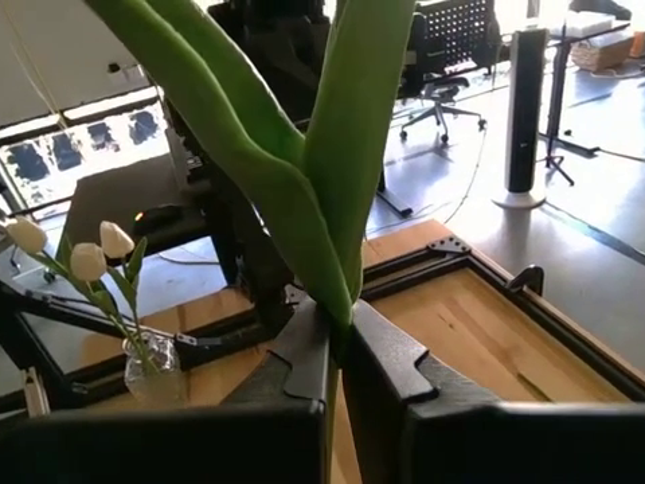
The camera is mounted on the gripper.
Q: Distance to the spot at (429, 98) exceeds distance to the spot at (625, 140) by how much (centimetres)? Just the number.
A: 58
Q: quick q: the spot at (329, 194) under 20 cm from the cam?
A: Yes
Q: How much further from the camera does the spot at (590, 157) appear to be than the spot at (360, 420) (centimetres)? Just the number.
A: 283
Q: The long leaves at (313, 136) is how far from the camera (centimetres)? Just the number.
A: 10
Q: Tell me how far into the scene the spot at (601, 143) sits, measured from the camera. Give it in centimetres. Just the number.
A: 303
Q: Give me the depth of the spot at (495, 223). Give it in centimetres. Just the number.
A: 246
